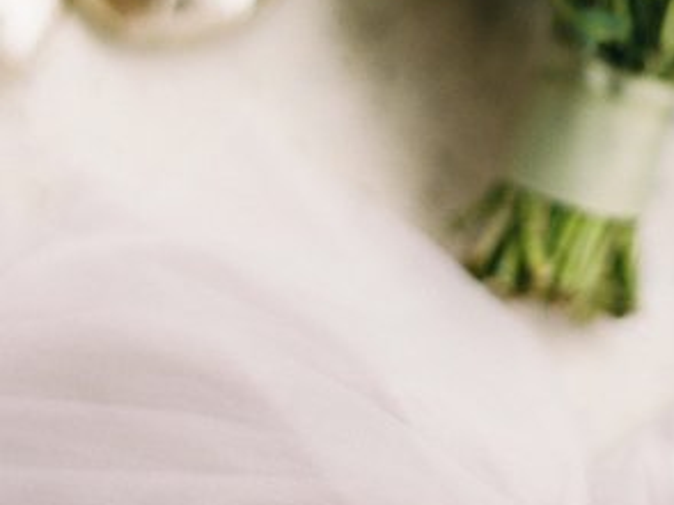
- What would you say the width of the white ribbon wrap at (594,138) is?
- 4.8 cm.
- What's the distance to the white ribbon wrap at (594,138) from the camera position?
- 76.3 cm.
